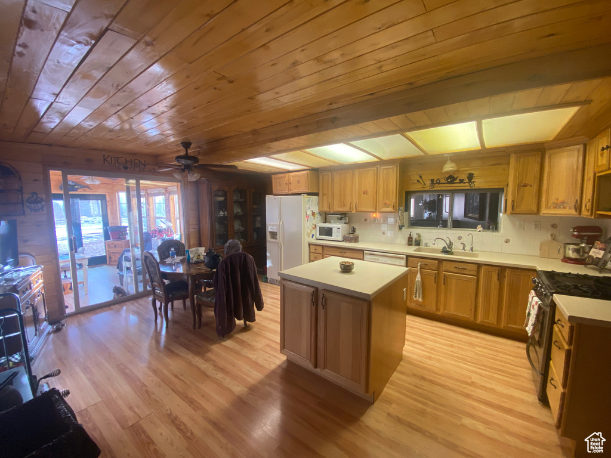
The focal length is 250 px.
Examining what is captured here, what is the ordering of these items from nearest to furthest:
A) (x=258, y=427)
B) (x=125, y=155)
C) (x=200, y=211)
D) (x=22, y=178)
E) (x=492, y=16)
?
(x=492, y=16), (x=258, y=427), (x=22, y=178), (x=125, y=155), (x=200, y=211)

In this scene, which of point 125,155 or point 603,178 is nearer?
point 603,178

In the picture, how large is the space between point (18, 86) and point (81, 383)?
236 cm

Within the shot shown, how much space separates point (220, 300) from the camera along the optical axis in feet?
9.12

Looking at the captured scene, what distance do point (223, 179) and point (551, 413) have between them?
527 centimetres

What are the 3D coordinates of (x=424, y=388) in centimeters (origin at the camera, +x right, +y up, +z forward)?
(102, -137, 214)

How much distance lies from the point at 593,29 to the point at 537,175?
2299mm

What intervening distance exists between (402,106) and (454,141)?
1.27 m

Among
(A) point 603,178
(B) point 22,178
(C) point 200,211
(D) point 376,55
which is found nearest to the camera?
(D) point 376,55

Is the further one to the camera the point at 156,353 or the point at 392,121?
the point at 156,353

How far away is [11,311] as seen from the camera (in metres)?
1.62

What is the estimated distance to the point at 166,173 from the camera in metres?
4.26

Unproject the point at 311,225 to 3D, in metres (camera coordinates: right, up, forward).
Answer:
(0.12, 0.06, 4.66)

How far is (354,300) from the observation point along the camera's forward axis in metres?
1.92

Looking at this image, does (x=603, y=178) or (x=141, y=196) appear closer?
(x=603, y=178)

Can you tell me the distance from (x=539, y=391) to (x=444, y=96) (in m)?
2.38

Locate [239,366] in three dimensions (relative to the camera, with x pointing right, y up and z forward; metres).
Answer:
(-0.64, -1.34, 2.43)

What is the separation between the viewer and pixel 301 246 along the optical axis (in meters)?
4.57

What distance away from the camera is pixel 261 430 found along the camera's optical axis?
5.72 feet

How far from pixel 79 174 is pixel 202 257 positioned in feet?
6.79

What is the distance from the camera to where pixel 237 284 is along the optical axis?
2.92m

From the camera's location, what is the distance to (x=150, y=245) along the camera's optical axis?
4387 millimetres

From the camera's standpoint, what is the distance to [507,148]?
9.86 feet
